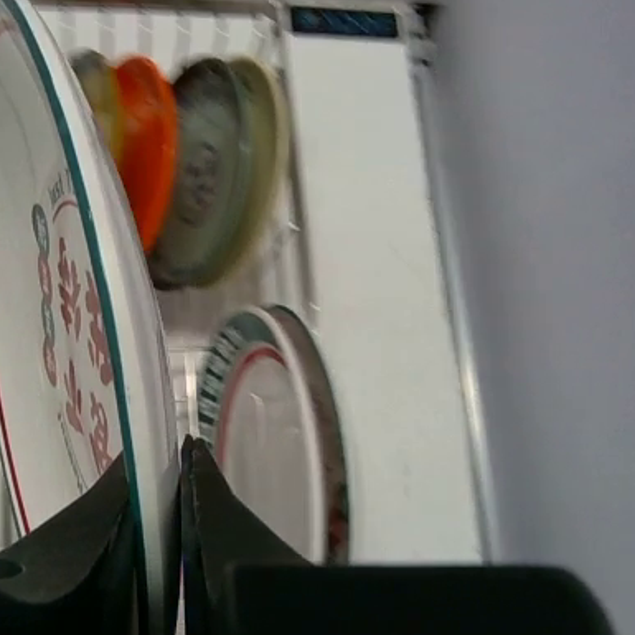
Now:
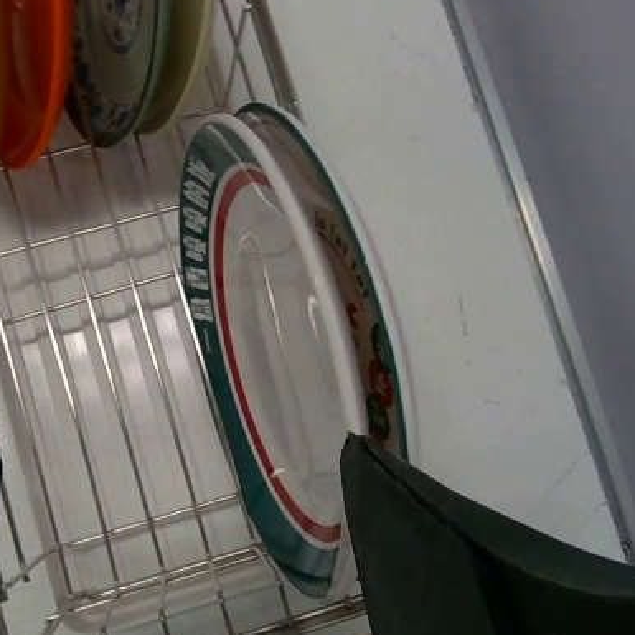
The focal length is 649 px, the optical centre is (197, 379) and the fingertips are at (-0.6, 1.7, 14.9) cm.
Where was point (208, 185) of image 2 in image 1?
[235, 345]
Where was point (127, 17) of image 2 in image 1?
[199, 202]
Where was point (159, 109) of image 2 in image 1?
[209, 276]
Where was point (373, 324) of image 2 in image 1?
[341, 483]
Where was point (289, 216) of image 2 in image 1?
[295, 391]
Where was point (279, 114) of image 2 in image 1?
[299, 319]
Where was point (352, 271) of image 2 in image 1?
[333, 441]
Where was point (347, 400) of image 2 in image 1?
[315, 535]
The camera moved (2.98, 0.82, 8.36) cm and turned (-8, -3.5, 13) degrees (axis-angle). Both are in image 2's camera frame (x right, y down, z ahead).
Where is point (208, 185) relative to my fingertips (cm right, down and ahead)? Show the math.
In image 1: (235, 345)
Lens distortion: small
Without the rotation = (235, 345) rotated by (8, 3.5, -13) degrees = (256, 241)
Shift in y = 241 - 185 = 56 px
Pixels from centre = 241 - 379 = -138 px
Depth = (focal length * move down - pixels from centre * move ahead) / shift = (649 * 0.82 - (-138) * 8.36) / 56 = (532.18 - (-1153.68)) / 56 = 1685.86 / 56 = 30.1 cm
Right of the camera = (x - centre x) * depth / focal length = (208 - 197) * 30.1 / 649 = 0.5 cm
Down from the camera = (y - centre y) * depth / focal length = (185 - 379) * 30.1 / 649 = -9.0 cm
Offset = (right, down, depth) - fingertips = (0.5, -9.0, 30.1) - (-0.6, 1.7, 14.9) = (1.1, -10.7, 15.2) cm
Would closing now pinch that exact spot? no
